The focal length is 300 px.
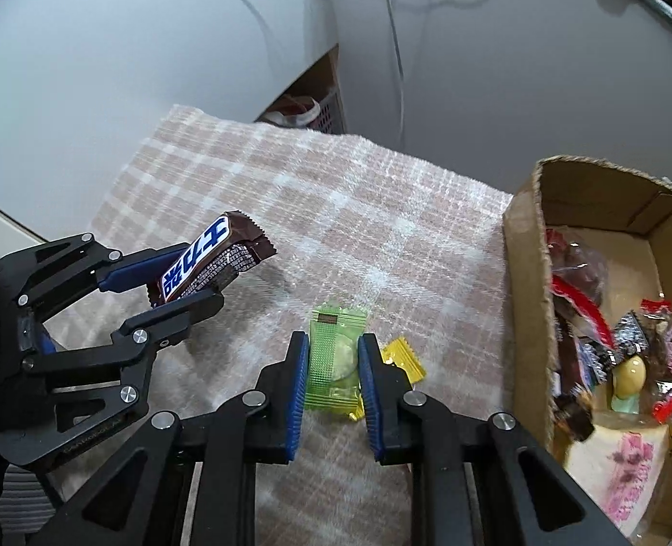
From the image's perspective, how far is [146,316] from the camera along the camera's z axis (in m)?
0.120

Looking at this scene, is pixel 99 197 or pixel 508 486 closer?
pixel 508 486

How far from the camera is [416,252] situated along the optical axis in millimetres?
176

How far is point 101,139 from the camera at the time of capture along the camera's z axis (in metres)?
0.225

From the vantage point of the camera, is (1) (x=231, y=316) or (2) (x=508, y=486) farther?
(1) (x=231, y=316)

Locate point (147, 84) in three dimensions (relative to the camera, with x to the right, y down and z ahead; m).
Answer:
(-0.216, -0.216, 0.239)

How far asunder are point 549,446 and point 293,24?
1.936 ft

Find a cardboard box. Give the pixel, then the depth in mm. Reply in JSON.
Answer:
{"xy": [527, 270], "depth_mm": 123}

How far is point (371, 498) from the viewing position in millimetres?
130

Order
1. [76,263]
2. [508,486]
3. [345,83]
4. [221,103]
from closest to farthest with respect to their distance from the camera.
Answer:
1. [508,486]
2. [76,263]
3. [221,103]
4. [345,83]

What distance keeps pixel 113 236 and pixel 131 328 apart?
17.2 centimetres

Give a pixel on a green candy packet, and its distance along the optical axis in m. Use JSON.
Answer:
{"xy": [334, 362], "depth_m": 0.123}

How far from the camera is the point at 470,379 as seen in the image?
14.6 cm

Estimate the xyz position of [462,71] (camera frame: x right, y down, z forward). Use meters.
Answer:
(0.240, -0.374, 0.424)

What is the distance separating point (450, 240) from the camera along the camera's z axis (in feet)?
0.577

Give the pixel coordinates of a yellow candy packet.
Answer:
(402, 359)

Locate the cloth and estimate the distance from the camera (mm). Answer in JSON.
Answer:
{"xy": [328, 231], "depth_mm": 189}

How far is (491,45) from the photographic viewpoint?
34.1cm

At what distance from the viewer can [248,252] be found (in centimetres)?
14.6

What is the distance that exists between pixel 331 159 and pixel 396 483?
0.705ft

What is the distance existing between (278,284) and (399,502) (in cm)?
15.1
